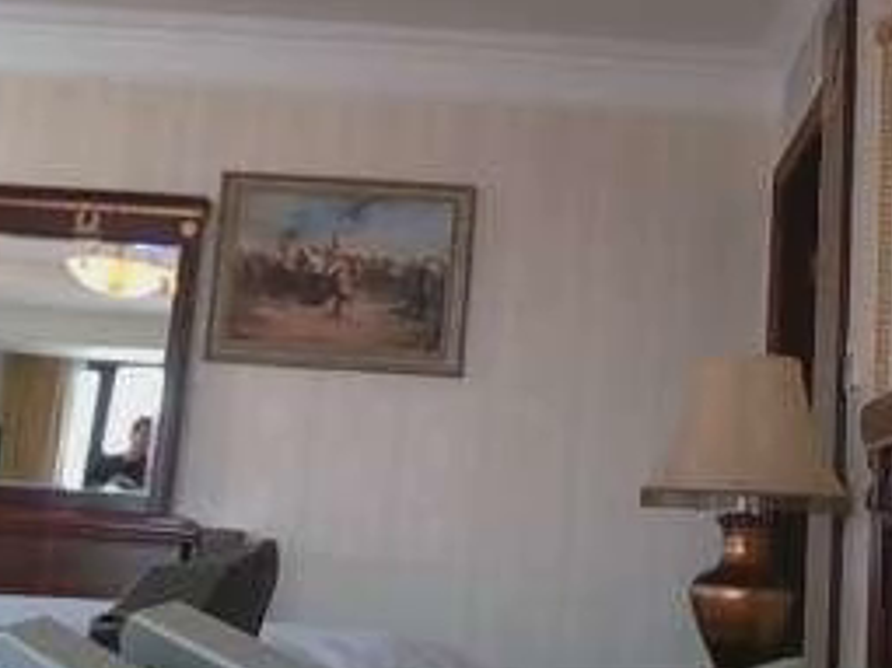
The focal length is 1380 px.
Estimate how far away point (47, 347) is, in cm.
417.6
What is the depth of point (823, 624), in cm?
292.6
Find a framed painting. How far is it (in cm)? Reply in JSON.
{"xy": [334, 271], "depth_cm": 424.1}
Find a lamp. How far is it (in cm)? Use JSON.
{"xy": [746, 456], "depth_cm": 272.7}
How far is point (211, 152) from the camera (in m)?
4.338
